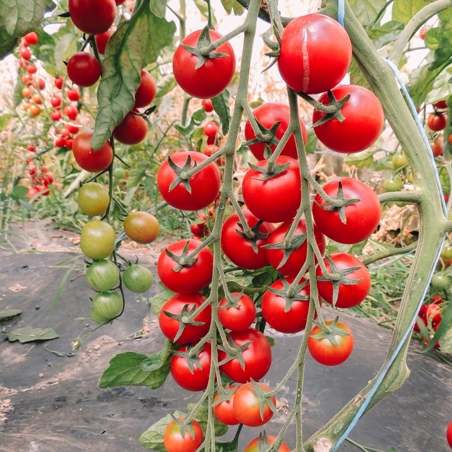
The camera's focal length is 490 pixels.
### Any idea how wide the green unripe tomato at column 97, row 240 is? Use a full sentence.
From the image, the width of the green unripe tomato at column 97, row 240 is estimated at 21 mm.

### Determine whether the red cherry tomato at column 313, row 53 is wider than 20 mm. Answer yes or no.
yes

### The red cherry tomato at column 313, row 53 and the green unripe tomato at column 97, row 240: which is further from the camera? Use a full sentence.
Ranking the red cherry tomato at column 313, row 53 and the green unripe tomato at column 97, row 240 by depth, the farther comes out as the green unripe tomato.

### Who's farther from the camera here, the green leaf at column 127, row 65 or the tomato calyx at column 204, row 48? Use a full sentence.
Between the green leaf at column 127, row 65 and the tomato calyx at column 204, row 48, the object deeper in the scene is the green leaf.

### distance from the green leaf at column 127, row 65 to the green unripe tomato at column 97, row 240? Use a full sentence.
Taking depth into account, the green leaf at column 127, row 65 and the green unripe tomato at column 97, row 240 are 103 mm apart.

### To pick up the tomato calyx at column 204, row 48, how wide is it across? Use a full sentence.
The tomato calyx at column 204, row 48 is roughly 20 mm across.

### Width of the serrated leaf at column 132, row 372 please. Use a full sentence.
The serrated leaf at column 132, row 372 measures 18 mm across.

